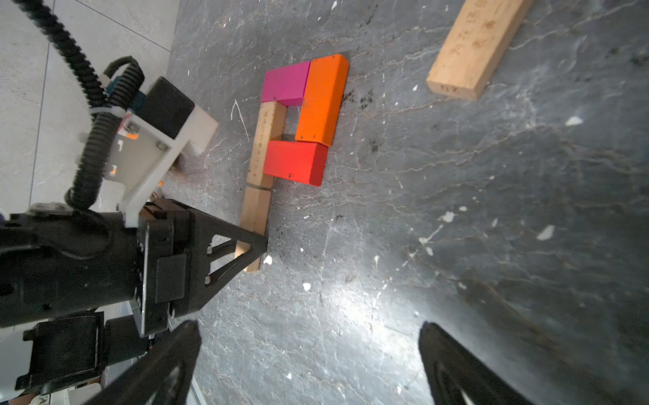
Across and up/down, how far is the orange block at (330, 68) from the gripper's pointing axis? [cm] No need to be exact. The in-plane displacement from the gripper axis to the orange block at (330, 68) amounts to 1 cm to the right and 10 cm up.
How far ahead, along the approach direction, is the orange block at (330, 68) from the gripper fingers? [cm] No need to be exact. It's 13 cm.
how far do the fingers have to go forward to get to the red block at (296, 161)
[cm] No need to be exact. Approx. 12 cm.
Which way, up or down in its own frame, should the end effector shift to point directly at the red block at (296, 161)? To aim directly at the red block at (296, 161), the end effector must shift, in its own frame, up.
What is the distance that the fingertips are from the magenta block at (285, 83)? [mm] That's about 188 mm.
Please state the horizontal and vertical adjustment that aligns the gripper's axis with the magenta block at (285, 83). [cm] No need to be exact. You'd move 3 cm to the left and 9 cm up.
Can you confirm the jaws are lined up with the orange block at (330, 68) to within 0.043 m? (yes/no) No
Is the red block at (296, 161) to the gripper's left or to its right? Should be left.
